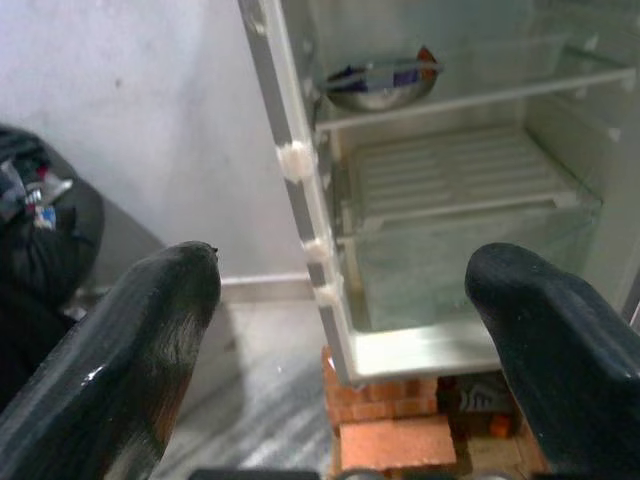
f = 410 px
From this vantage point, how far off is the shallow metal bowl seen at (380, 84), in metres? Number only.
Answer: 0.474
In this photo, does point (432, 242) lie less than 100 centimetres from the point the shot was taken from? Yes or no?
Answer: yes
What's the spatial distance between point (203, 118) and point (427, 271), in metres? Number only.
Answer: 0.557
